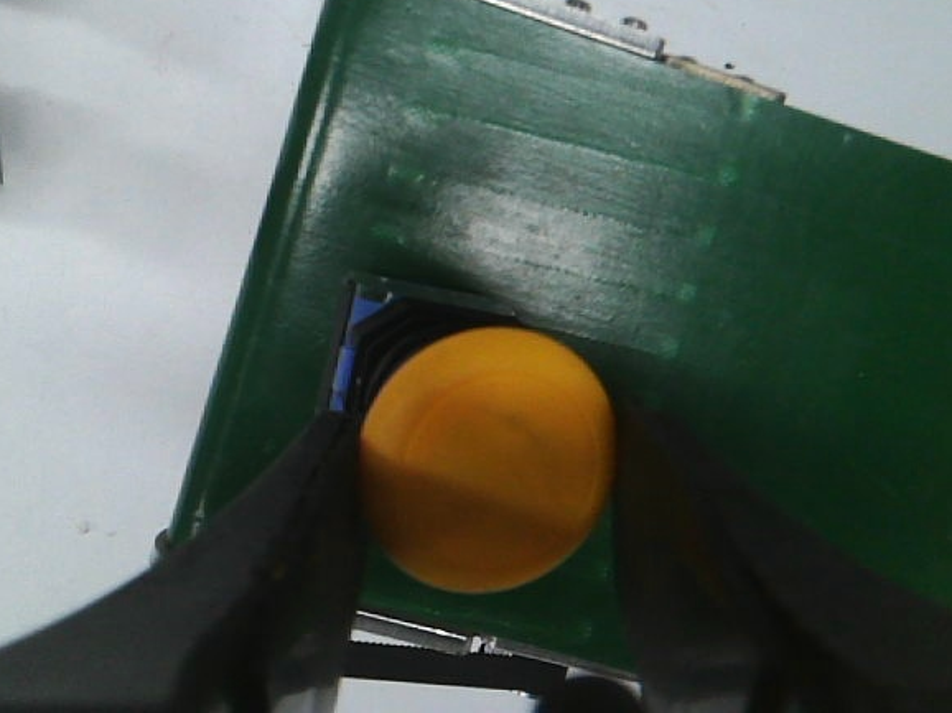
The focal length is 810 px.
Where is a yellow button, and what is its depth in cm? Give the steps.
Location: (488, 437)
Edge pixels: (487, 328), (487, 591)
Apparent size = 591 − 328 = 263 px
Physical size ≈ 3.9 cm
Distance from the camera = focal length × physical size / apparent size = 810 × 3.9 / 263 = 12.0 cm
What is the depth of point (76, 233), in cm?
25.1
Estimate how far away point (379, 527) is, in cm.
11.9
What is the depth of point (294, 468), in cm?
10.1
